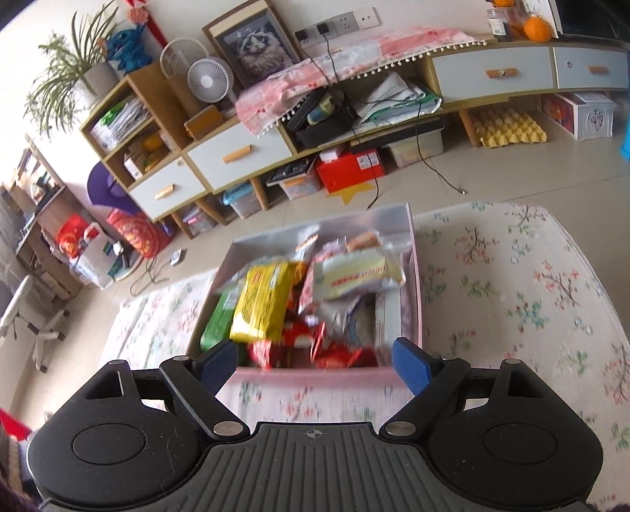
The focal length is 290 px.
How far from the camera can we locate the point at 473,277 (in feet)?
0.892

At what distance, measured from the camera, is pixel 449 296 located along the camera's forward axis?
27.2 centimetres

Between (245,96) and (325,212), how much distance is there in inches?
20.44

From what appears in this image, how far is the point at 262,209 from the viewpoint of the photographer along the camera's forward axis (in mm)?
1217

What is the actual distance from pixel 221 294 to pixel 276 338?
5.84 inches

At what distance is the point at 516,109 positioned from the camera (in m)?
0.908

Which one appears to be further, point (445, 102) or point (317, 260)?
point (445, 102)

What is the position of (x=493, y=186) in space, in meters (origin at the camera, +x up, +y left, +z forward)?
(0.264, -0.551, 0.766)

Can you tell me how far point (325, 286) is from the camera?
0.283m

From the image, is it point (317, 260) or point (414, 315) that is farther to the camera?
point (317, 260)

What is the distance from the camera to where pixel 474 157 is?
0.881 m

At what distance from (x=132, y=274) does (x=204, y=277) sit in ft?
4.433

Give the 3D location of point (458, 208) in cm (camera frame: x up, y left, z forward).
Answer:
(8.2, -18.5, 34.1)

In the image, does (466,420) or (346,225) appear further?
(346,225)

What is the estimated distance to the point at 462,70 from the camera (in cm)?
67.5

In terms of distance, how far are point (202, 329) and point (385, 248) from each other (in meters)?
0.234

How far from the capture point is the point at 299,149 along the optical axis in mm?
976
